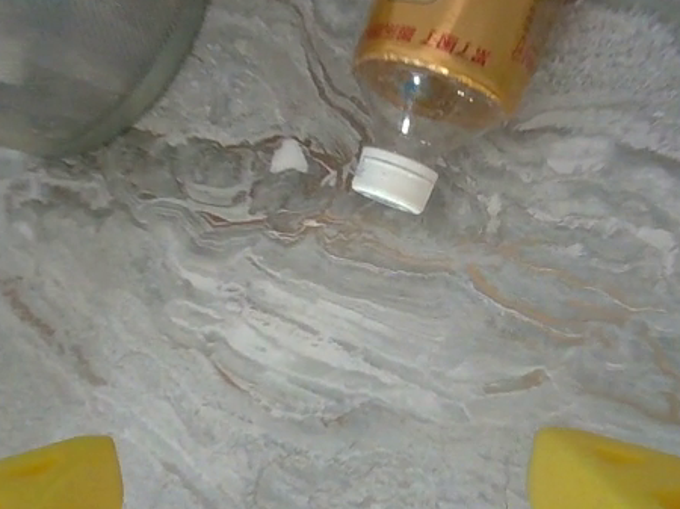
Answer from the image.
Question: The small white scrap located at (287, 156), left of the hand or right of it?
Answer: The small white scrap located at (287, 156)? left.

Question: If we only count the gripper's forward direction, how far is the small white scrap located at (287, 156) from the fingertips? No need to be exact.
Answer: Around 21 centimetres forward.

